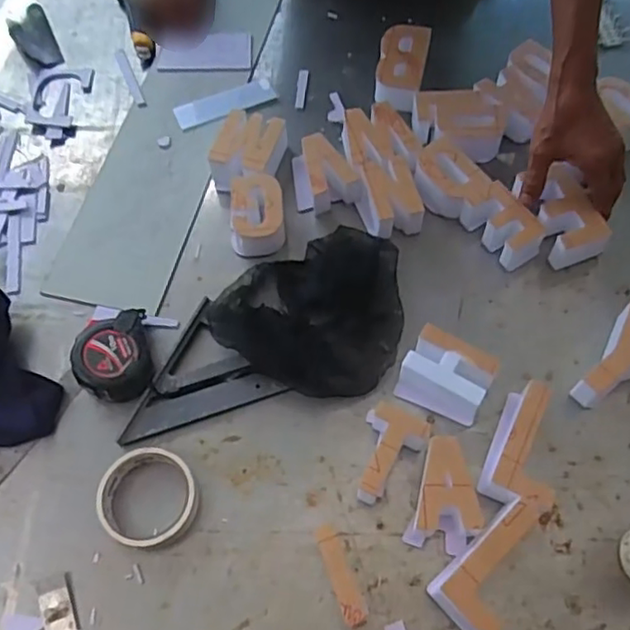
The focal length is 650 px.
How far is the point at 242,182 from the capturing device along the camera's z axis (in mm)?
746

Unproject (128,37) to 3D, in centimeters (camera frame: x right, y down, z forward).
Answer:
(-26.9, -40.0, 93.5)

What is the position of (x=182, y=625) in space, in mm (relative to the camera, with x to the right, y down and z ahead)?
(-117, 275, 575)

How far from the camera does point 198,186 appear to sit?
804 mm

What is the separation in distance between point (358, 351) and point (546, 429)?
0.663 ft

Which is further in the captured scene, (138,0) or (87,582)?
(138,0)

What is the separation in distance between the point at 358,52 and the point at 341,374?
0.485 metres

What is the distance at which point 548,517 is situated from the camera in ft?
1.989

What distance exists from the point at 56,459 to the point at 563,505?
1.626 ft

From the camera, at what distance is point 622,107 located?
79.1 cm

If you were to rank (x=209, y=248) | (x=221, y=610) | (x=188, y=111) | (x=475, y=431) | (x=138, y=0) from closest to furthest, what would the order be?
(x=221, y=610)
(x=475, y=431)
(x=209, y=248)
(x=188, y=111)
(x=138, y=0)

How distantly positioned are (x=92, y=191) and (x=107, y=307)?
170 millimetres

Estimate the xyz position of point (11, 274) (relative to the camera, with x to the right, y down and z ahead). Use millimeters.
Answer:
(-352, -47, 754)

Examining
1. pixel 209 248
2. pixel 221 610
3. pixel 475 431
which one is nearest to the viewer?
pixel 221 610

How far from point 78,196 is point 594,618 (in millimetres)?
719

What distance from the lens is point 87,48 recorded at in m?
0.926

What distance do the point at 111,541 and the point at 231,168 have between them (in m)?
0.433

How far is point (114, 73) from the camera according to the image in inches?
35.41

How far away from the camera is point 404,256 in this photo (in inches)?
29.45

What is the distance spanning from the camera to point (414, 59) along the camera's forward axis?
835 mm

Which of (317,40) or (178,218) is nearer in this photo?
(178,218)

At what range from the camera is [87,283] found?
0.745 meters

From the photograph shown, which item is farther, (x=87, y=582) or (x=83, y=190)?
(x=83, y=190)
